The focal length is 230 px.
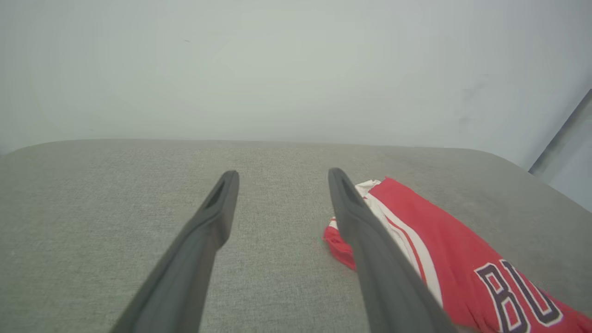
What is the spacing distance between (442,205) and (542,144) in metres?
1.004

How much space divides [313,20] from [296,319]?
575mm

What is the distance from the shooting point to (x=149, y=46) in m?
0.497

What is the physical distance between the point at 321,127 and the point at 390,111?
0.725ft

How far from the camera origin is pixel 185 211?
0.896 feet

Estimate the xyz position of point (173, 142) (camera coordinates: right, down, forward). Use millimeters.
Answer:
(-241, -32, 445)

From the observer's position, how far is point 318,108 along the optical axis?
64.5 centimetres

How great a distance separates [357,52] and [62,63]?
0.698 meters

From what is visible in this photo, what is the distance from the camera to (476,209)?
344mm

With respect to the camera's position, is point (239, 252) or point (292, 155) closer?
point (239, 252)

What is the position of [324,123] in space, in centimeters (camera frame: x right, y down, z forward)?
(8.8, -10.5, 67.4)

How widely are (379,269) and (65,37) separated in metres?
0.717

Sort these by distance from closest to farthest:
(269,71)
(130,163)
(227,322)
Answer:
(227,322), (130,163), (269,71)

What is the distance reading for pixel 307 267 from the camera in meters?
0.231

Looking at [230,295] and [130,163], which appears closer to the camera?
[230,295]

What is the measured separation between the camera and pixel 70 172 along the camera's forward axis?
1.042 ft

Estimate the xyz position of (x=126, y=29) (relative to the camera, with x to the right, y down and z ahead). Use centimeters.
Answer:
(-36.7, -28.1, 47.2)

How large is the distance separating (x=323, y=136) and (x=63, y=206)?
0.585m

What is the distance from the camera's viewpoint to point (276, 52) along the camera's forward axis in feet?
1.801

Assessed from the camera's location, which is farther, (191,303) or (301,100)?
(301,100)

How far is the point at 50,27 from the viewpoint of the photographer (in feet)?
1.451

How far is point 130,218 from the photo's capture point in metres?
0.256

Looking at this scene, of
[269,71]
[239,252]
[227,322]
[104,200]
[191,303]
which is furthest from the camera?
[269,71]
